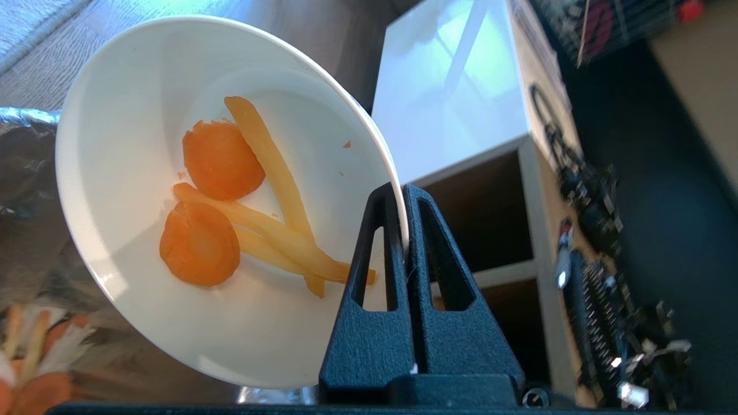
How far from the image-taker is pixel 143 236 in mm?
143

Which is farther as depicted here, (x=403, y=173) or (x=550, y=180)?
(x=403, y=173)

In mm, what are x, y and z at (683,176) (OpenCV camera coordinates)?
(636, -64, 744)

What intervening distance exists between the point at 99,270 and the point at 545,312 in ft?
1.142

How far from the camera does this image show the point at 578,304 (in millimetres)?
335

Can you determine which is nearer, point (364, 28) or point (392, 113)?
point (392, 113)

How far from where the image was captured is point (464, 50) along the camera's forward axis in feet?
2.361

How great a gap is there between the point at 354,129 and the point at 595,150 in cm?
98.5

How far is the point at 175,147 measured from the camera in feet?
0.477

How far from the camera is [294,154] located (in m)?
0.141

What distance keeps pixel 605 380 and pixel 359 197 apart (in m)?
0.318

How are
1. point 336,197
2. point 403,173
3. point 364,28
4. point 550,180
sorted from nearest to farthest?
point 336,197, point 550,180, point 403,173, point 364,28

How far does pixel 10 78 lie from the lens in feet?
1.453

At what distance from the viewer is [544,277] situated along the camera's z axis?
0.363 metres

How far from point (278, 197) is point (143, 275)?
0.059 metres

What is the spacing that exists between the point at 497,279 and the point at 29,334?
451mm

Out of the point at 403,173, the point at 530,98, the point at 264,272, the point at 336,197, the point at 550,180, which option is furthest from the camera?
the point at 403,173

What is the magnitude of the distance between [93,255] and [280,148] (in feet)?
0.248

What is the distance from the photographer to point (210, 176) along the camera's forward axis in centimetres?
14.4

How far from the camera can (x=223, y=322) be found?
149mm

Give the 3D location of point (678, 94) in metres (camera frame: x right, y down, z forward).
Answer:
(0.700, -0.259, 0.833)

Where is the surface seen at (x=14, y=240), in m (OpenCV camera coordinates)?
(-0.230, 0.021, 0.236)

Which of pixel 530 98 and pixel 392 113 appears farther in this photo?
pixel 392 113
